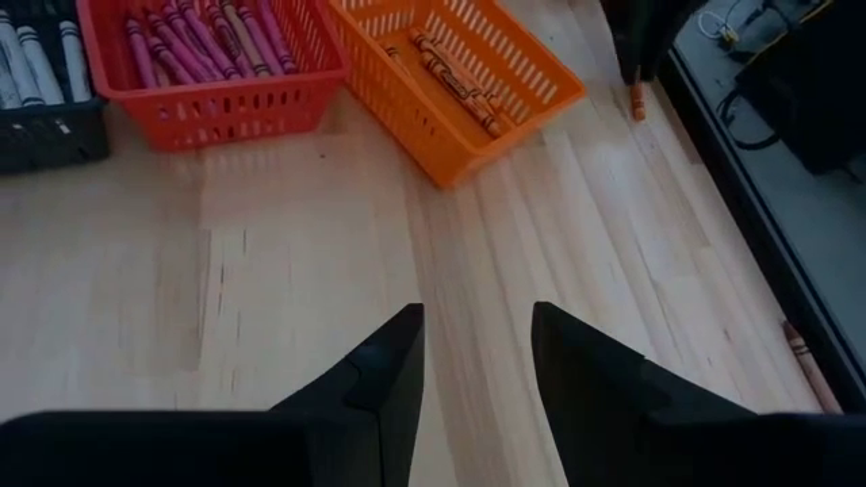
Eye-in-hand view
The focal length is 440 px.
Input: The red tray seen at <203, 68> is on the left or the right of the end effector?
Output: My answer: left.
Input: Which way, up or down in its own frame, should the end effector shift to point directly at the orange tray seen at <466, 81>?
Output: You'd move up.
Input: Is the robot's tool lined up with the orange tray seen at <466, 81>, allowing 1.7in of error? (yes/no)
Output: No.
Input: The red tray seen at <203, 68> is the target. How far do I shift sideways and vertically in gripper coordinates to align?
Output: Go 14.8cm left and 6.4cm up.
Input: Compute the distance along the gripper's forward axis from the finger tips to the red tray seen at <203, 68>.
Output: About 17.5cm along the axis.
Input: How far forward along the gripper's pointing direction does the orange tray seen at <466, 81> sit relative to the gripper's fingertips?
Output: Looks like 24.7cm.
